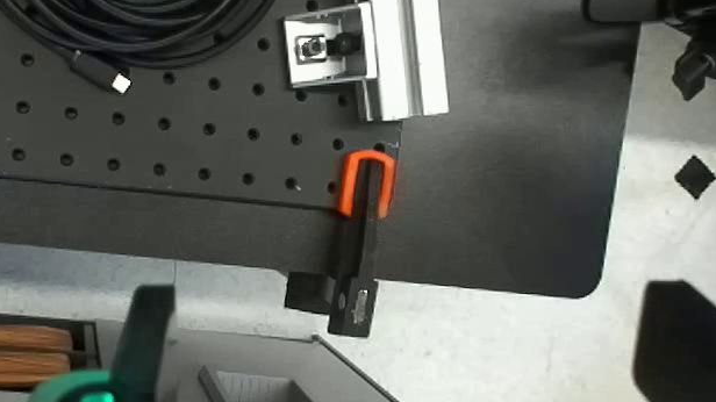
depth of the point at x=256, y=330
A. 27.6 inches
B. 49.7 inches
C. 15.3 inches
B
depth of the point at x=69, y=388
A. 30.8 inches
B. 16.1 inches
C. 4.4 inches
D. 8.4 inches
C
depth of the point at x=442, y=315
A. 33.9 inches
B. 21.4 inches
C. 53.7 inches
C
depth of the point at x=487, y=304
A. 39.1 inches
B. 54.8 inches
B
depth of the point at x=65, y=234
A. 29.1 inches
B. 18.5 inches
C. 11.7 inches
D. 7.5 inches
B
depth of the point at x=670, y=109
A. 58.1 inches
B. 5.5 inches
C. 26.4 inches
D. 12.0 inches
A
